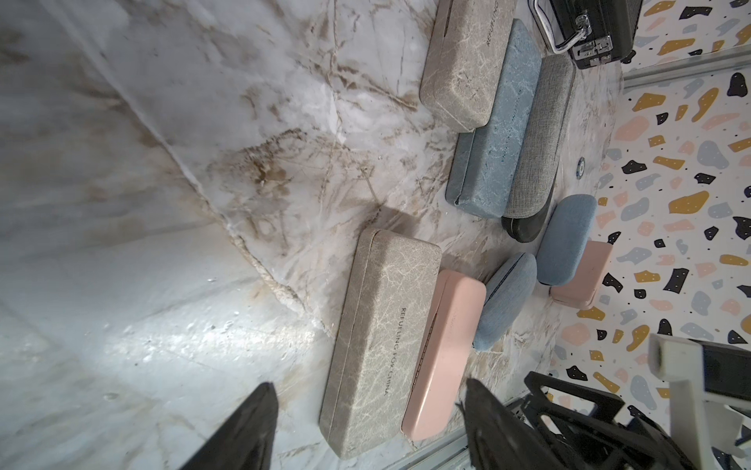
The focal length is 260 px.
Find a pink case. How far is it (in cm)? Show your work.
Location: (460, 291)
Edge pixels: (423, 438), (464, 275)
Size in pixels = sqrt((464 - 423)^2 + (438 - 275)^2) = 168 px
Physical size ≈ 15.7 cm
Depth = focal length * physical size / size in pixels = 260 * 15.7 / 168 = 24.3 cm
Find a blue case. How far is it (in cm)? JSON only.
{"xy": [489, 149], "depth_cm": 23.7}
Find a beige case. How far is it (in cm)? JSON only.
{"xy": [394, 266], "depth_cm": 18.6}
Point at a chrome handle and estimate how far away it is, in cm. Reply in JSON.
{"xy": [583, 20], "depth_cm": 32.8}
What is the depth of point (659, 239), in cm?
60.1
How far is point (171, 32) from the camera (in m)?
0.117
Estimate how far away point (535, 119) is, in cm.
27.2
